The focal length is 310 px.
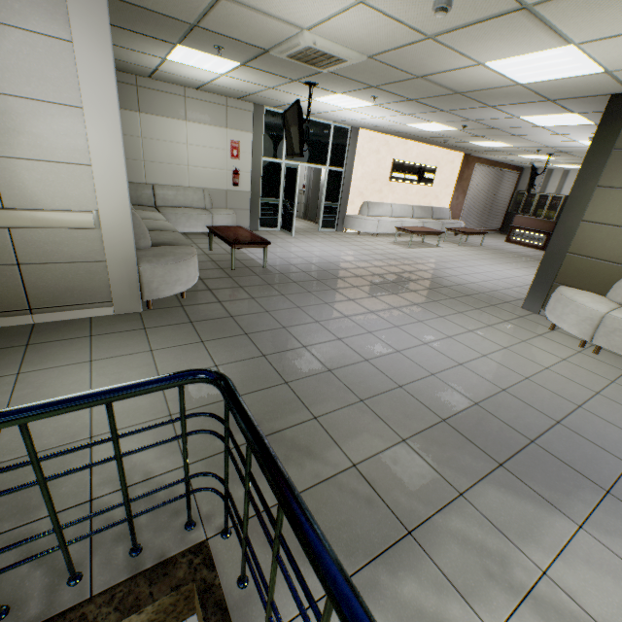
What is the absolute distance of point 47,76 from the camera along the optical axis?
270 cm

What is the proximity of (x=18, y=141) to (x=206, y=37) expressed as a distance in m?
2.83

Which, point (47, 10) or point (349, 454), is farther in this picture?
point (47, 10)

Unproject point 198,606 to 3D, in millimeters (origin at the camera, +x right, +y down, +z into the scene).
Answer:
(-521, 1373, 1443)

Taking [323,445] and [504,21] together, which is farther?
[504,21]

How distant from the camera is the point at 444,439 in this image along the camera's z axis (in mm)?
2469

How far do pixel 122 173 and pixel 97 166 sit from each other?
0.22 meters

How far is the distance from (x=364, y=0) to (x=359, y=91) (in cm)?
323

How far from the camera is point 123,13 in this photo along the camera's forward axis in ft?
12.2

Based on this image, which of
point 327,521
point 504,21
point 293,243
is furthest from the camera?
point 293,243

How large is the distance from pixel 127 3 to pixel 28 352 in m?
3.91

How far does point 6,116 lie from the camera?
2.66 meters

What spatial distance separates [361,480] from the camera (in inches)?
80.6

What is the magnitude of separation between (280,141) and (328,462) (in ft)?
29.8

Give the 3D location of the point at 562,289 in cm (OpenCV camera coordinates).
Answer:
(390, -34, 482)

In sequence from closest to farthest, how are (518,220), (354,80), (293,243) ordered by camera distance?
(354,80) < (293,243) < (518,220)

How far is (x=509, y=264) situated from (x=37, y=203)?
34.8 feet

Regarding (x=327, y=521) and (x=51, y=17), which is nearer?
(x=327, y=521)

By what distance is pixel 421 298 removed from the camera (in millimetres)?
5520

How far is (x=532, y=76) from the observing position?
4086 mm

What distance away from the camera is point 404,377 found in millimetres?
3203

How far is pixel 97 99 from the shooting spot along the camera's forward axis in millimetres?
2900

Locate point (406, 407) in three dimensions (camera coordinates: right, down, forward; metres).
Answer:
(0.85, 0.86, 2.77)
